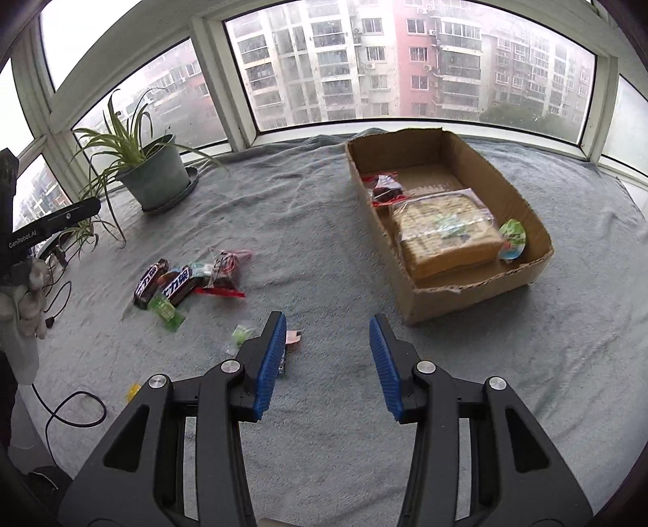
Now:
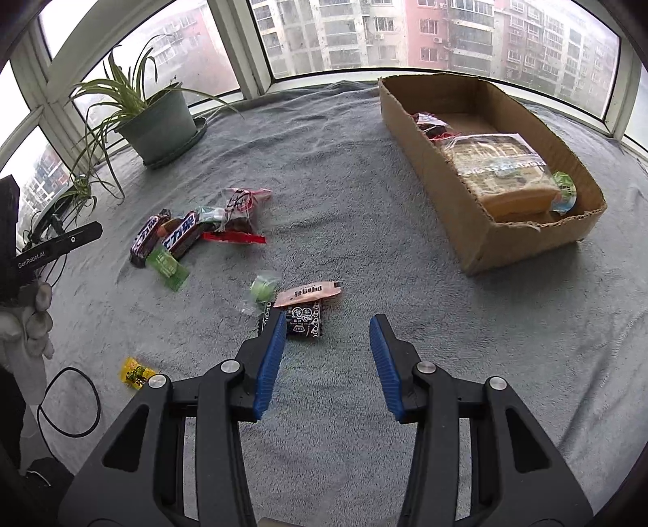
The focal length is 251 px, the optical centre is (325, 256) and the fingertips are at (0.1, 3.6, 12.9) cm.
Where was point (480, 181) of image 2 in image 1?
[422, 244]
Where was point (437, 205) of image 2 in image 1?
[385, 265]
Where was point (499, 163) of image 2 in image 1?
[444, 223]
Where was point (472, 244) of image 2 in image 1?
[406, 303]
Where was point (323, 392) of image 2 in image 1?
[286, 414]
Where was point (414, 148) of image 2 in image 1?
[368, 213]
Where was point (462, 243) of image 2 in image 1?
[401, 300]
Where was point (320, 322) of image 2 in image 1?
[285, 363]
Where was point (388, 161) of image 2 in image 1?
[350, 222]
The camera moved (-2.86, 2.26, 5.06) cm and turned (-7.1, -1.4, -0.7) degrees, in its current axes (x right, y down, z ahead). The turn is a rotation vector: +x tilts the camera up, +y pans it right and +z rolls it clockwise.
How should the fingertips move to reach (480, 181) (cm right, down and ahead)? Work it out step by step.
In image 1: (422, 244)
Lens distortion: too large to triangulate
Depth ≈ 16.6 cm
Right of the camera ≈ 12.5 cm
Down from the camera ≈ -6.0 cm
Offset = (right, down, depth) - fingertips = (12.5, -6.0, 16.6) - (0.1, 3.6, 12.9) = (12.4, -9.6, 3.7) cm
Between the fingers? no
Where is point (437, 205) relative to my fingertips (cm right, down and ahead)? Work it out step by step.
In image 1: (385, 265)
Lens distortion: too large to triangulate
Depth ≈ 19.6 cm
Right of the camera ≈ 9.6 cm
Down from the camera ≈ -4.4 cm
Offset = (right, down, depth) - fingertips = (9.6, -4.4, 19.6) - (0.1, 3.6, 12.9) = (9.5, -8.0, 6.7) cm
Between the fingers? no
